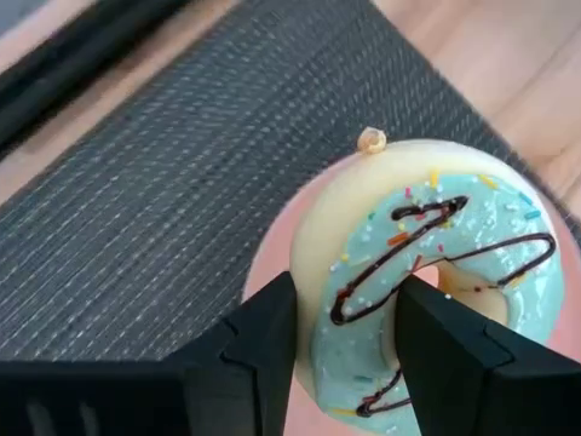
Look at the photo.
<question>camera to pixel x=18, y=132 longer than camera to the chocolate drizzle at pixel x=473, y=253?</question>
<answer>Yes.</answer>
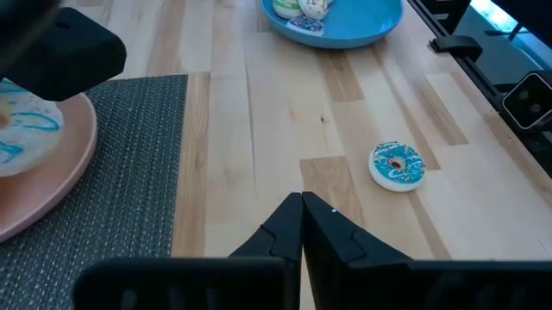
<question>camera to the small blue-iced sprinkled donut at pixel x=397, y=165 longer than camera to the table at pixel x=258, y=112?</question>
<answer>No.</answer>
